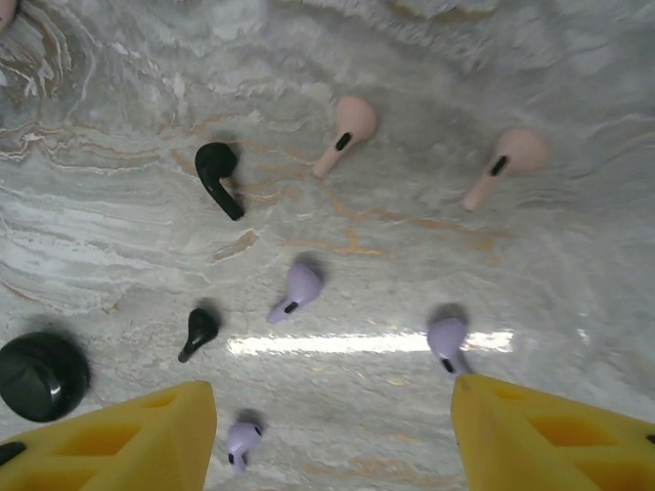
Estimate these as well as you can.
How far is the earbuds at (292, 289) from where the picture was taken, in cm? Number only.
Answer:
16.7
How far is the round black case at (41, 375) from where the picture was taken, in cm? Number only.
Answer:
20.4
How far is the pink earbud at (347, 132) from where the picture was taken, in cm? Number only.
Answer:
14.0
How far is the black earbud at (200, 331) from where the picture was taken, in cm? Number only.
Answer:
18.1
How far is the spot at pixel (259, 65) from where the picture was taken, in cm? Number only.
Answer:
15.6
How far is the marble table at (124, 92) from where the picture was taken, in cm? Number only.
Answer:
17.3
